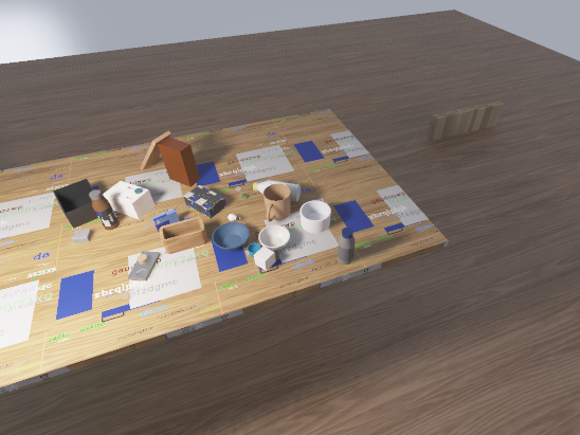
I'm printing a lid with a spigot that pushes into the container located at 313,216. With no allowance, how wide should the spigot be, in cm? 8
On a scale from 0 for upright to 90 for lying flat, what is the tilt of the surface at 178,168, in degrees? 0
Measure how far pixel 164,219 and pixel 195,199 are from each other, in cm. 11
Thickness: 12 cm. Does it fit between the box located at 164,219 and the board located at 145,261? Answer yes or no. No
